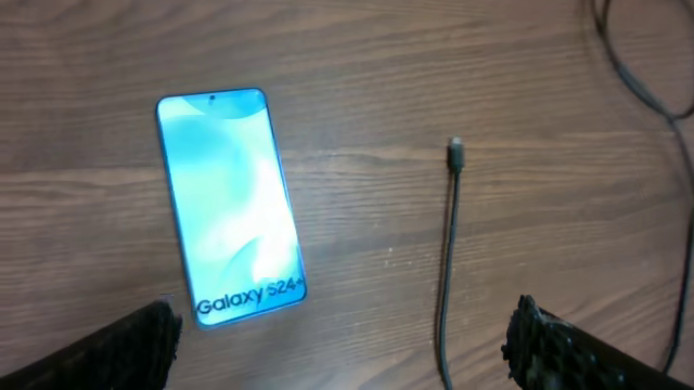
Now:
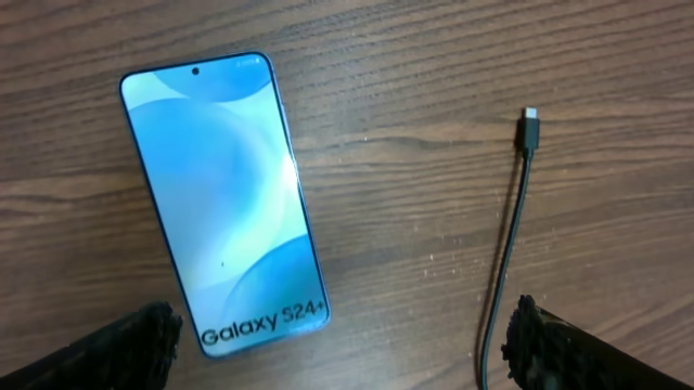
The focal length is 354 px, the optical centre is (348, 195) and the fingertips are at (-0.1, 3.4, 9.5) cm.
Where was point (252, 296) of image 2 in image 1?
[242, 272]
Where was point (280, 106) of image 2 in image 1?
[272, 127]
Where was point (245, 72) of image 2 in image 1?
[247, 100]
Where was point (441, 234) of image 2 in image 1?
[397, 231]
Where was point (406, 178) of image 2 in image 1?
[366, 185]
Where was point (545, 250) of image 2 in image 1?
[483, 249]
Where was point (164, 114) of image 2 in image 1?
[187, 125]
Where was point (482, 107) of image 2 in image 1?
[419, 136]
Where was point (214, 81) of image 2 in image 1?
[224, 106]
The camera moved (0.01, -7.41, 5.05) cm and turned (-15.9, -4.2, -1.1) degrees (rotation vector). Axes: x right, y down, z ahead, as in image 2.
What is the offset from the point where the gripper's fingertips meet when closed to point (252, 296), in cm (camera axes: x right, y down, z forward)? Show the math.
In image 1: (242, 272)
Lens distortion: small
Corrected for the turn = (242, 272) rotated by (15.9, 4.2, 1.1) degrees = (271, 170)
Disparity in y = 170 - 296 = -126 px
Pixels from centre = 170 - 195 = -25 px
Depth = (focal length * move down - pixels from centre * move ahead) / disparity = (354 * (-7.41) - (-25) * 5.05) / (-126) = (-2623.14 - (-126.25)) / (-126) = -2496.89 / (-126) = 19.8 cm
Right of the camera = (x - centre x) * depth / focal length = (252 - 348) * 19.8 / 354 = -5.4 cm
Down from the camera = (y - centre y) * depth / focal length = (296 - 195) * 19.8 / 354 = 5.6 cm
Offset = (right, down, depth) - fingertips = (-5.4, 5.6, 19.8) - (-0.1, 3.4, 9.5) = (-5.3, 2.2, 10.3) cm
Between the fingers? no
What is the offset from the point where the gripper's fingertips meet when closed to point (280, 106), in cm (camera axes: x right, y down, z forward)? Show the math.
In image 1: (272, 127)
Lens distortion: small
Corrected for the turn = (272, 127) rotated by (15.9, 4.2, 1.1) degrees = (295, 17)
Disparity in y = 17 - 106 = -89 px
Pixels from centre = 17 - 195 = -178 px
Depth = (focal length * move down - pixels from centre * move ahead) / disparity = (354 * (-7.41) - (-178) * 5.05) / (-89) = (-2623.14 - (-898.9)) / (-89) = -1724.24 / (-89) = 19.4 cm
Right of the camera = (x - centre x) * depth / focal length = (280 - 348) * 19.4 / 354 = -3.7 cm
Down from the camera = (y - centre y) * depth / focal length = (106 - 195) * 19.4 / 354 = -4.9 cm
Offset = (right, down, depth) - fingertips = (-3.7, -4.9, 19.4) - (-0.1, 3.4, 9.5) = (-3.6, -8.3, 9.9) cm
Between the fingers? no
